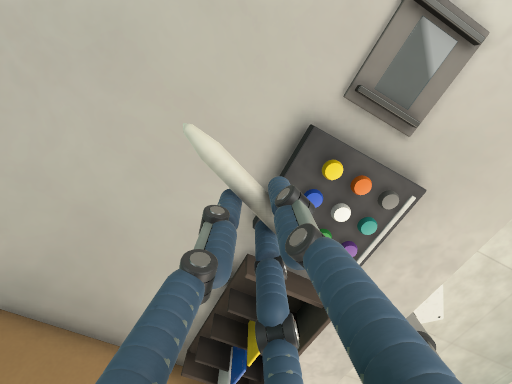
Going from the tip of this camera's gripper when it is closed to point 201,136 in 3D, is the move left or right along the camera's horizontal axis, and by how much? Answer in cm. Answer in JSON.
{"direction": "left", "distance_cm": 3.6}

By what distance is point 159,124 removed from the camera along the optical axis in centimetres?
31.0

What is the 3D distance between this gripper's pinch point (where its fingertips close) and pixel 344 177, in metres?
0.190

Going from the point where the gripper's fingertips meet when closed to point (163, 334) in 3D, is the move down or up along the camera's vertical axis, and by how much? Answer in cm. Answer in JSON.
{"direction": "down", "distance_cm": 2.6}

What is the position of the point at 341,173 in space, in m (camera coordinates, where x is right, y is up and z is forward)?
(0.107, 0.023, 0.304)

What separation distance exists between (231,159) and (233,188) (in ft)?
0.062

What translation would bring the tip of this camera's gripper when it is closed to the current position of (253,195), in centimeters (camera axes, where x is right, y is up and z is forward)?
(-0.4, 1.2, -0.9)

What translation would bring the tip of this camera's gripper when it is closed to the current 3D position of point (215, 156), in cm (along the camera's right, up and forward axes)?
(-2.7, 3.6, -1.3)

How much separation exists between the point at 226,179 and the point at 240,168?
12 millimetres

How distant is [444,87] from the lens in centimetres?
29.0

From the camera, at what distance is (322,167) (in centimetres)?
30.9

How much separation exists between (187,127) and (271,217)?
0.259 ft

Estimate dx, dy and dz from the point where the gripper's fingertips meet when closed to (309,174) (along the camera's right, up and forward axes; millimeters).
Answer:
(67, 37, 147)

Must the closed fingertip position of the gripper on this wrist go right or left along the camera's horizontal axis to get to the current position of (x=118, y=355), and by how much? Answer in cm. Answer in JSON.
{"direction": "left", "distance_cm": 3.7}

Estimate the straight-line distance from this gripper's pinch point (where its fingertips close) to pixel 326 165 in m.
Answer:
0.167

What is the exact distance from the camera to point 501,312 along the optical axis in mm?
1494

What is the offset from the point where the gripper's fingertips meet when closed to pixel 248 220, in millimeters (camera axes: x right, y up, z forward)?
(-13, -29, 199)

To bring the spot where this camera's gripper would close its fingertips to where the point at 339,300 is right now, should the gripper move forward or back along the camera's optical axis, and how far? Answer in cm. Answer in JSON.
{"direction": "back", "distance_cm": 10.4}

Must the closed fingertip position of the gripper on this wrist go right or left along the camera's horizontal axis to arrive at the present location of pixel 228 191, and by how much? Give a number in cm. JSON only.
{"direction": "left", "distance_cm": 2.1}

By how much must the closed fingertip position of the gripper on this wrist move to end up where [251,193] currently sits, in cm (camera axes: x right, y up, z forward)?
(-0.5, 1.3, -0.9)
